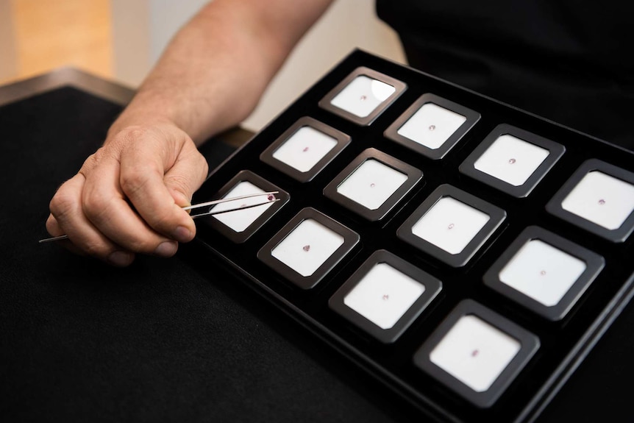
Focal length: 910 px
Operator: Before I do anything, I need to know how wide the white square insert at (x=474, y=352) is. (Unit: metres) Reply in plain English.
Robot: The white square insert at (x=474, y=352) is approximately 0.040 m in width.
Operator: Could you tell me how far apart the white square insert at (x=474, y=352) and the metal tweezers at (x=209, y=211) really are (metres)? Reply in plain English.
Robot: The straight-line distance between the white square insert at (x=474, y=352) and the metal tweezers at (x=209, y=211) is 0.197 m.
Operator: What's the z-distance of the white square insert at (x=474, y=352) from the camera (metres)? Reply in plain English.
Robot: The z-distance from the camera to the white square insert at (x=474, y=352) is 0.488 m.
